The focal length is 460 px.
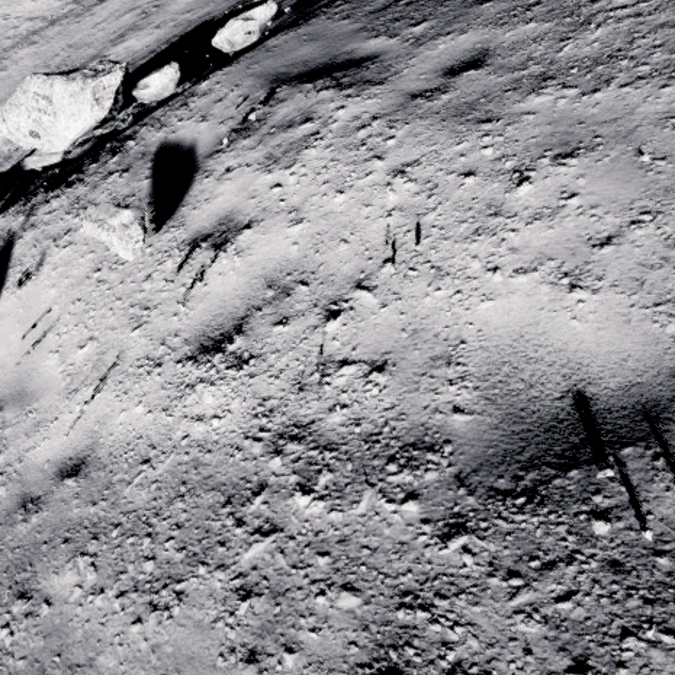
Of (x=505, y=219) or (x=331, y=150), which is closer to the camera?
(x=505, y=219)

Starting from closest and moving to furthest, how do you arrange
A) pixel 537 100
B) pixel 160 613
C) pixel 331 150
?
pixel 160 613
pixel 537 100
pixel 331 150

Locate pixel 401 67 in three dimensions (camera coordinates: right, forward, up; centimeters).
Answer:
(52, 403, 222)

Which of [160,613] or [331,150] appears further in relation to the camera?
[331,150]

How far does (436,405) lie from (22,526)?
2875 millimetres

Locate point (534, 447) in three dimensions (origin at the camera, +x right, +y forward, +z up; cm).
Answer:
(84, 197, -48)

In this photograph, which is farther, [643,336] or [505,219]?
[505,219]

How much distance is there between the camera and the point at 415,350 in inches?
97.8

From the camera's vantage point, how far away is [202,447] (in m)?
2.77

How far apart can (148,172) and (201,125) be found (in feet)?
2.35

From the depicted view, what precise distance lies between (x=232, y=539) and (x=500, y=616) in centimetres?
130

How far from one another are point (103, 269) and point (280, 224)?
1947 millimetres

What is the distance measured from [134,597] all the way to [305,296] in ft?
6.43

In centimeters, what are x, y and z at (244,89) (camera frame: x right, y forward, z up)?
(-94, 483, 247)

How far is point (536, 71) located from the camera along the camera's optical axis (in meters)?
3.37

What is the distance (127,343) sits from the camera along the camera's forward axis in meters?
3.62

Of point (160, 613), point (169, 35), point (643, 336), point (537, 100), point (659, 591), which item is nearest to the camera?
point (659, 591)

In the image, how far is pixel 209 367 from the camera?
3.09 m

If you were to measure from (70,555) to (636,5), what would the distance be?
207 inches

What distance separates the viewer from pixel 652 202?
234cm

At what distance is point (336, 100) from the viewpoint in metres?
4.02

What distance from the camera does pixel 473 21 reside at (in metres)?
4.15

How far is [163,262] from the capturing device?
13.0 feet
